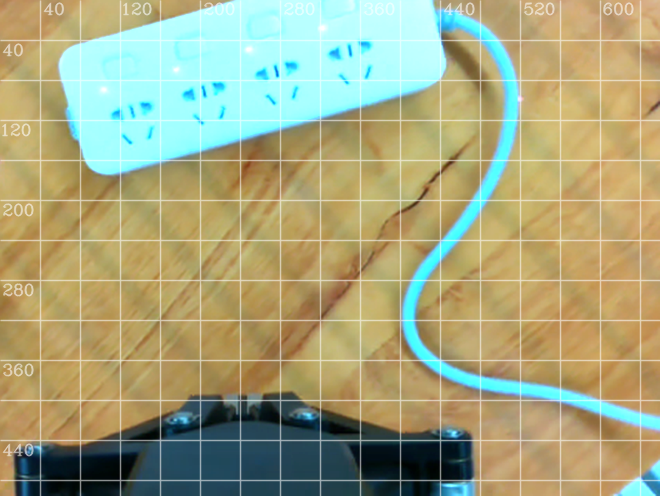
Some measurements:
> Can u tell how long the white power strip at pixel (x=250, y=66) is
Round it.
My estimate is 8 inches.
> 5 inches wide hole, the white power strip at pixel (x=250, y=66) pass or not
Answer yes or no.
yes
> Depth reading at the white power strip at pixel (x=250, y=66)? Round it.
Close to 16 inches.
